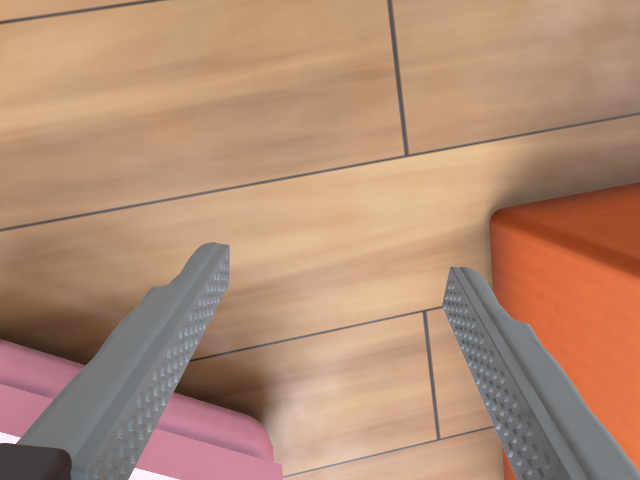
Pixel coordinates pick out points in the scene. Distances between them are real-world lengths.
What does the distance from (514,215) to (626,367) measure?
0.296 ft

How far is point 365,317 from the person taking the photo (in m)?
0.256

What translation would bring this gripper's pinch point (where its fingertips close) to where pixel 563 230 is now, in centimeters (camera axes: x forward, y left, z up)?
(2.7, -10.0, 1.7)

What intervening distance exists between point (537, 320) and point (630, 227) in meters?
0.059

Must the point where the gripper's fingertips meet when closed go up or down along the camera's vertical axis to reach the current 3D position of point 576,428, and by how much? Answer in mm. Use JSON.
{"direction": "down", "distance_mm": 24}

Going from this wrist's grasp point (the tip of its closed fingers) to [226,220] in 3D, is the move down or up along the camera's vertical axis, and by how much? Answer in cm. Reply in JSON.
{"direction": "up", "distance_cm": 2.3}

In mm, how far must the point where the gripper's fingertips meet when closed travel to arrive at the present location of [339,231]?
76

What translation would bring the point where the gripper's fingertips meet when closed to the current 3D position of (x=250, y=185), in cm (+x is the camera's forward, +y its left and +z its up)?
(6.2, 4.2, 4.1)

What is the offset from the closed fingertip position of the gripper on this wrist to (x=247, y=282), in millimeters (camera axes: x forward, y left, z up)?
(74, 46, -10)

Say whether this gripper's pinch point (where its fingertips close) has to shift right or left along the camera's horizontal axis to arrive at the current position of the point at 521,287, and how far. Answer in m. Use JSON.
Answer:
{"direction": "right", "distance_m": 0.095}

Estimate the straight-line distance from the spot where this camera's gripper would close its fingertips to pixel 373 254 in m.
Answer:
0.083

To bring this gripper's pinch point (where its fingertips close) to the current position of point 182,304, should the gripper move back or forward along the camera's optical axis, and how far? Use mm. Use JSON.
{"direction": "back", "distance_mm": 46}

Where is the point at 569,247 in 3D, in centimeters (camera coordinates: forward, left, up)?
(18.4, -10.3, -0.3)

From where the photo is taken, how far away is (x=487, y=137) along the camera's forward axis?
0.786 ft

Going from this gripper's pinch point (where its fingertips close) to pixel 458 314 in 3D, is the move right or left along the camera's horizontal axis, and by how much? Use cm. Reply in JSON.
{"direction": "right", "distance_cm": 4.0}

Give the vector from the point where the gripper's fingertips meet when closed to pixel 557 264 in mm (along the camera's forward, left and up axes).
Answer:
(25, -96, 3)

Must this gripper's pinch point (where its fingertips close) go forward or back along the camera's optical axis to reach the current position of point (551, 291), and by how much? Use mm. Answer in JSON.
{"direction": "forward", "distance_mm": 33}

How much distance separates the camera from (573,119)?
24.3 cm

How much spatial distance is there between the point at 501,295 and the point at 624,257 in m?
0.094

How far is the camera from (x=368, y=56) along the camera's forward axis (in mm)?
221
